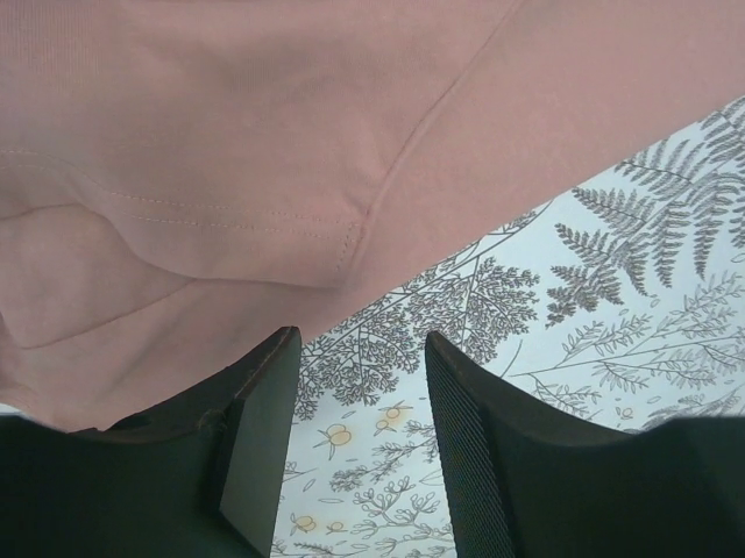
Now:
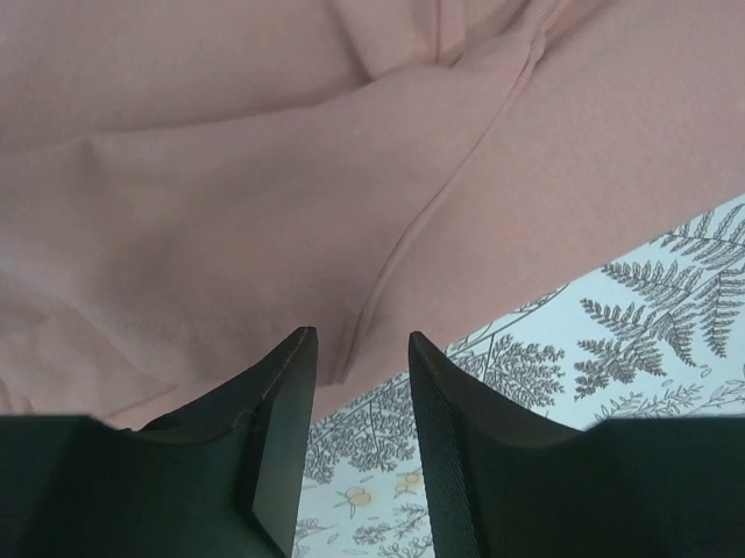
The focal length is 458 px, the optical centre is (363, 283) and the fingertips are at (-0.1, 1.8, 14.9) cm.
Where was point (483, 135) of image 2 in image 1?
[492, 34]
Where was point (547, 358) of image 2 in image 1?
[524, 283]
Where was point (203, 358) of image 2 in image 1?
[212, 246]
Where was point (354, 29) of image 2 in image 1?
out of view
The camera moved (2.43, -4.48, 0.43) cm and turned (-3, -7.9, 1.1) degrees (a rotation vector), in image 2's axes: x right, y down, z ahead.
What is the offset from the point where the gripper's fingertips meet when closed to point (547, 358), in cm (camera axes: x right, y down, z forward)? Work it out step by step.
Same point in image 1: (524, 283)
Lens distortion: small
Without the rotation = (524, 283) rotated by (3, 7.9, -1.1) degrees = (599, 254)
Parallax in y = 254 − 358 = -104 px
Pixels from centre = 254 − 283 = -29 px
Depth = (focal length × move down − pixels from centre × move ahead) ÷ parallax = (458 × (-4.48) − (-29) × 0.43) ÷ (-104) = (-2051.84 − (-12.47)) ÷ (-104) = -2039.37 ÷ (-104) = 19.6 cm
Right of the camera = (x − centre x) × depth ÷ focal length = (547 − 363) × 19.6 ÷ 458 = 7.9 cm
Down from the camera = (y − centre y) × depth ÷ focal length = (358 − 283) × 19.6 ÷ 458 = 3.2 cm
Offset = (right, down, depth) − fingertips = (7.9, 3.2, 19.6) − (-0.1, 1.8, 14.9) = (8.0, 1.4, 4.7) cm
Would closing now pinch that exact spot? no
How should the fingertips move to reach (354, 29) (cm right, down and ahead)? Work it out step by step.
Same point in image 1: out of view, so can't triangulate
Depth by eye ≈ 13.0 cm
Right of the camera = (x − centre x) × depth ÷ focal length = (354 − 363) × 13.0 ÷ 458 = -0.3 cm
Down from the camera = (y − centre y) × depth ÷ focal length = (29 − 283) × 13.0 ÷ 458 = -7.2 cm
Offset = (right, down, depth) − fingertips = (-0.3, -7.2, 13.0) − (-0.1, 1.8, 14.9) = (-0.2, -9.0, -1.9) cm
Would closing now pinch that exact spot? no
